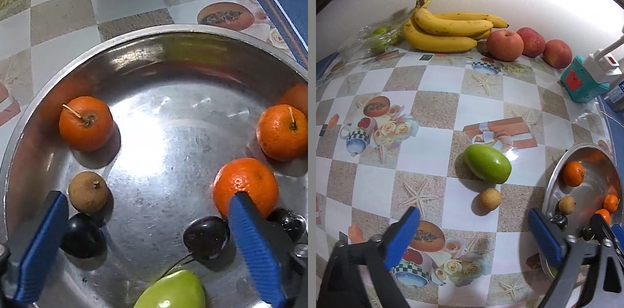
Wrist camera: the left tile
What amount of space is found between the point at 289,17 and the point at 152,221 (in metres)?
0.218

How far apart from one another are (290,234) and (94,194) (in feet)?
0.395

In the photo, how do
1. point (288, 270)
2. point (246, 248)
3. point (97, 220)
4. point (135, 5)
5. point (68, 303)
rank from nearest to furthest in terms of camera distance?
point (288, 270), point (246, 248), point (68, 303), point (97, 220), point (135, 5)

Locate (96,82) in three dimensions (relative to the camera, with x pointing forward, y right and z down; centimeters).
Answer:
(19.2, -4.1, -5.1)

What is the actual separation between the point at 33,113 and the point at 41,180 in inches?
1.85

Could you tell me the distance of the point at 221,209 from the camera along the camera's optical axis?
156 millimetres

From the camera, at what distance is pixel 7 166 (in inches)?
6.46

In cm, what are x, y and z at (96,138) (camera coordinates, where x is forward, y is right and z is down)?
(17.4, -3.7, -0.9)

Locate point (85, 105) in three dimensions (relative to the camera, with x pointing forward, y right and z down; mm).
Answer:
(173, -44, -31)

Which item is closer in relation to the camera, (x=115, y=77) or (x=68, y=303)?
(x=68, y=303)

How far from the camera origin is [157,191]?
18.5cm

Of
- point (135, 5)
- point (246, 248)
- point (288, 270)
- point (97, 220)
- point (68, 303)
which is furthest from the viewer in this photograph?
point (135, 5)

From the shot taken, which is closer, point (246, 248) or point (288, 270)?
point (288, 270)

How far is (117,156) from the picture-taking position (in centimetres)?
19.4

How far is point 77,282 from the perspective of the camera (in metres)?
0.168

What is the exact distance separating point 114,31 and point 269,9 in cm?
14.9

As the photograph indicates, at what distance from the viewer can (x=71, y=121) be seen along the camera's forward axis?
170 mm

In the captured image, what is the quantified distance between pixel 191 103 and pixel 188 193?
0.216 feet

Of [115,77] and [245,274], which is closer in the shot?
[245,274]

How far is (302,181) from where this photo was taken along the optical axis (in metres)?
0.174

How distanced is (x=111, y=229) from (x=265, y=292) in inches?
4.96

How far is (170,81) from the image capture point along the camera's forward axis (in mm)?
202

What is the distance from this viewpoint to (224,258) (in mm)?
168
